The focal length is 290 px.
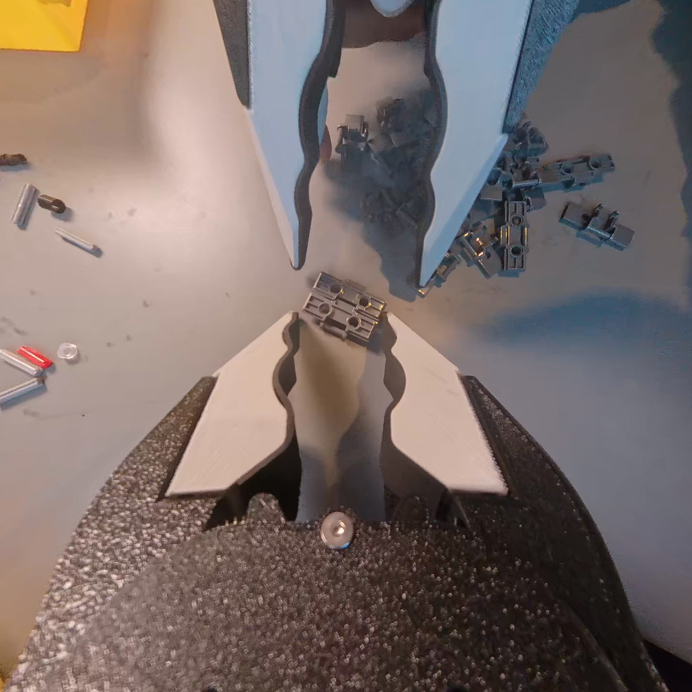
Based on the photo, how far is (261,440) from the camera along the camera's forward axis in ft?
0.239

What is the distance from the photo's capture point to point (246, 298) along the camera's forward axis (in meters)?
0.157

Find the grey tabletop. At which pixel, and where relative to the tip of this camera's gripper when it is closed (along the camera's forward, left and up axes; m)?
[157, 284], offset (0.005, 0.102, 0.019)

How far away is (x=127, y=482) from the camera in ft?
0.208

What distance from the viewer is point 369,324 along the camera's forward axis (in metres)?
0.151

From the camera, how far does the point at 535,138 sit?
0.161 m

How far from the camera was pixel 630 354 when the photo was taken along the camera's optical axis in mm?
153

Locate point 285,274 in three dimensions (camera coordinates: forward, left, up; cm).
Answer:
(15.9, 3.3, 3.9)

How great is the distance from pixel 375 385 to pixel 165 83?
8.64 inches

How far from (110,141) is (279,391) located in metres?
0.195

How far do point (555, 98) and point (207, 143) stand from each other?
8.27 inches

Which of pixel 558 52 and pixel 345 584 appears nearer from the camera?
pixel 345 584

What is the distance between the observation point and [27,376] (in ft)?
0.489

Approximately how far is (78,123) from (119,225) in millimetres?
71

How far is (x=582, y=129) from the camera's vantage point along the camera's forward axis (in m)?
0.172

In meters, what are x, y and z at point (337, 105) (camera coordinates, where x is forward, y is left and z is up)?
(0.174, 0.005, 0.145)

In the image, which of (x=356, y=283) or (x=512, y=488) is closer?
(x=512, y=488)
